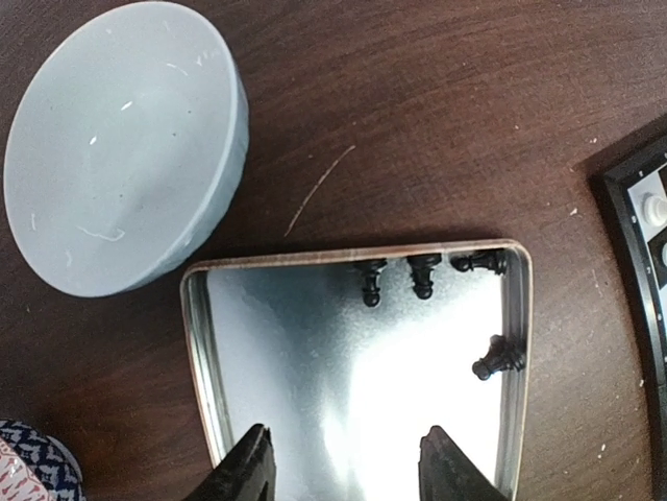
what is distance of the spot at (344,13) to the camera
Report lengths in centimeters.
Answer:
Approx. 16 cm.
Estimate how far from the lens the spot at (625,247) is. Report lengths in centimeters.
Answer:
Approx. 15 cm.
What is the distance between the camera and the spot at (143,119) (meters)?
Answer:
Approx. 0.14 m.
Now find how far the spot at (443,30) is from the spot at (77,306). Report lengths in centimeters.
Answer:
Approx. 27 cm.
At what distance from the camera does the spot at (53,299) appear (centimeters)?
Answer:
Approx. 17 cm.
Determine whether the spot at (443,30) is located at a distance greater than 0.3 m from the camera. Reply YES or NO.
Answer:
NO.
